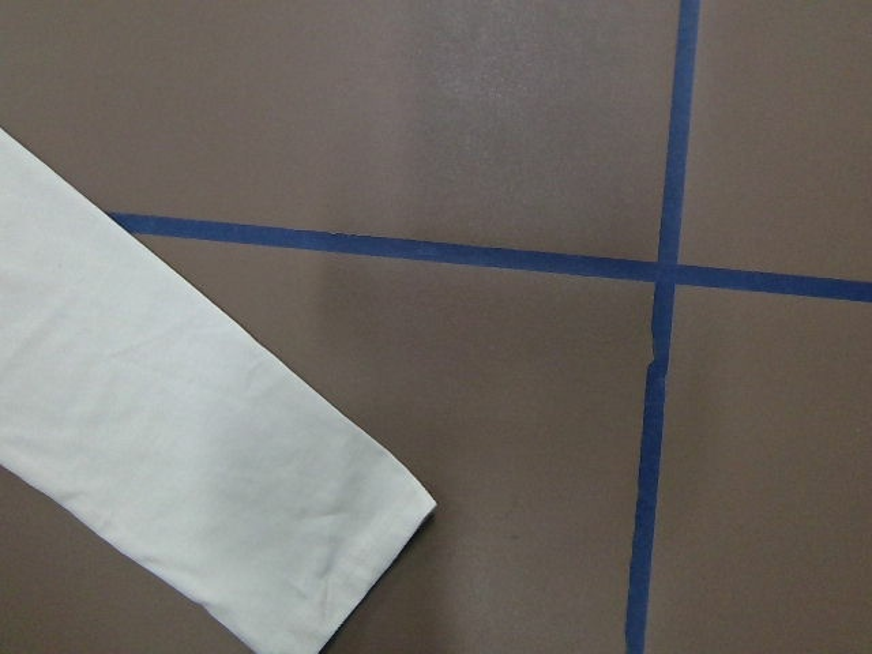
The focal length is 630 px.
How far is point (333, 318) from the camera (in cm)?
32.4
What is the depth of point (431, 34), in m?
0.328
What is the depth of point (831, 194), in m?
0.315
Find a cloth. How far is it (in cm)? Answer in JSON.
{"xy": [150, 416], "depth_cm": 32.3}
